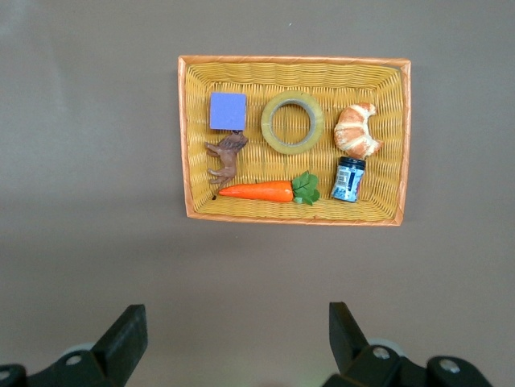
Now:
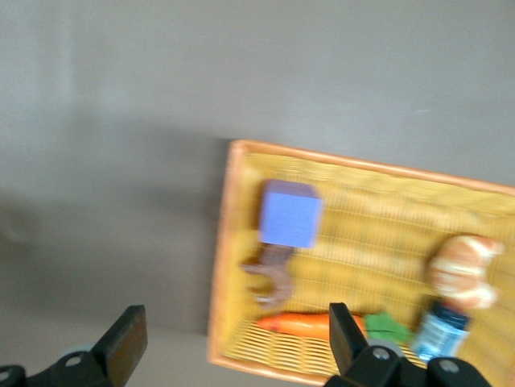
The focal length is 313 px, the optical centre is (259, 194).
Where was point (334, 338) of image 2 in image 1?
on the gripper
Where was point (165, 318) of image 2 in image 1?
[158, 205]
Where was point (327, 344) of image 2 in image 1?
[271, 202]
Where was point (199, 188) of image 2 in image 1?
[167, 107]
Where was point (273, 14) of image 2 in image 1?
out of view
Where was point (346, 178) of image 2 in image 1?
[260, 78]
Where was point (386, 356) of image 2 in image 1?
on the gripper
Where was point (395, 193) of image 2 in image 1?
[298, 84]
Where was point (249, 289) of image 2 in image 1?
[211, 172]
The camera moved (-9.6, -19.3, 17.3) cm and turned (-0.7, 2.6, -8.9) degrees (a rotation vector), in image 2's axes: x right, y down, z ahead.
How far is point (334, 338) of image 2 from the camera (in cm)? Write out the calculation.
Match in image 1: it moves with the camera, so can't triangulate
Depth by eye ≈ 13.8 cm
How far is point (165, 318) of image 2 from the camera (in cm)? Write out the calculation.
Match in image 1: (158, 205)
Lens distortion: small
Corrected for the turn = (158, 205) rotated by (0.7, -2.6, 8.9) degrees = (142, 184)
Shift in y = 184 − 318 = -134 px
Pixels from centre = 184 − 194 = -10 px
Depth = (focal length × move down − pixels from centre × move ahead) / shift = (313 × (-19.3) − (-10) × 17.3) / (-134) = (-6040.9 − (-173)) / (-134) = -5867.9 / (-134) = 43.8 cm
